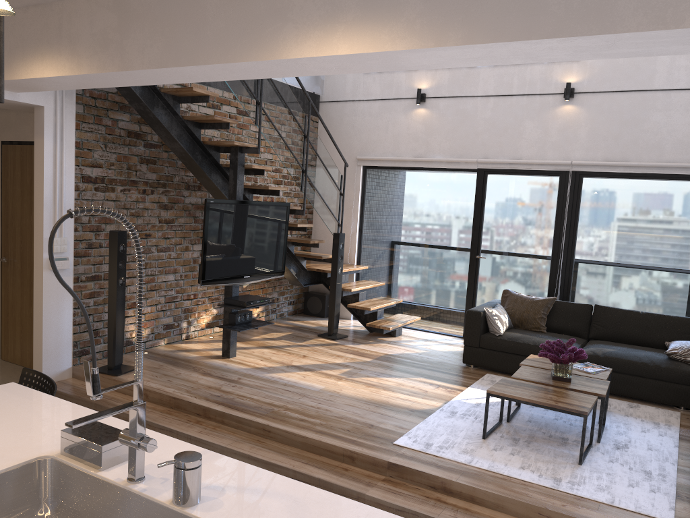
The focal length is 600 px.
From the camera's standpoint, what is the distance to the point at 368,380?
533 cm

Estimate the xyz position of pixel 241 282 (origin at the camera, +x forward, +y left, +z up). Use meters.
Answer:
(5.56, 0.96, -0.13)

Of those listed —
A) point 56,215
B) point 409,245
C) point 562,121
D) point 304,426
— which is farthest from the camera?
point 409,245

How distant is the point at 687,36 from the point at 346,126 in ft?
19.6

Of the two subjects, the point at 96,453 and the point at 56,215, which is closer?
the point at 96,453

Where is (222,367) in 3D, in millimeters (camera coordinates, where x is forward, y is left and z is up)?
(5435, 1119, -900)

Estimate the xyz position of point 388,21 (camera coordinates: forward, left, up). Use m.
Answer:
(2.56, -0.19, 1.06)

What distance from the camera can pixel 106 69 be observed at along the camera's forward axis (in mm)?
3463

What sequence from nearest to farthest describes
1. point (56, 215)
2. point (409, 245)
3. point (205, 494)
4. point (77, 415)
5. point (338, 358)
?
point (205, 494) → point (77, 415) → point (56, 215) → point (338, 358) → point (409, 245)

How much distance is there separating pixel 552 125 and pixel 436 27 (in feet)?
14.9

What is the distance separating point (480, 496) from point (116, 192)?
3.97m

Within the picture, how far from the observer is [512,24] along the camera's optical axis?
7.55ft

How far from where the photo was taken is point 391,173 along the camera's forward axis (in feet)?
25.0

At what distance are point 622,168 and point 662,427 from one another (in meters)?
2.83

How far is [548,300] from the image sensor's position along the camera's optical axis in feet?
20.2

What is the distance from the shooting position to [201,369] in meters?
5.33

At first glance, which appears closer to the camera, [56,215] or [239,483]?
[239,483]

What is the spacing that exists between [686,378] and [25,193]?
605 cm

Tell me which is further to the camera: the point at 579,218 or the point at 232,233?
the point at 579,218

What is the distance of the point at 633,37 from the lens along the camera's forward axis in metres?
2.15

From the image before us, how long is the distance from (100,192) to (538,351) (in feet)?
13.8

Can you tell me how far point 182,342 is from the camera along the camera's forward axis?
20.5 ft

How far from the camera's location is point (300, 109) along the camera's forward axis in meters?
6.01
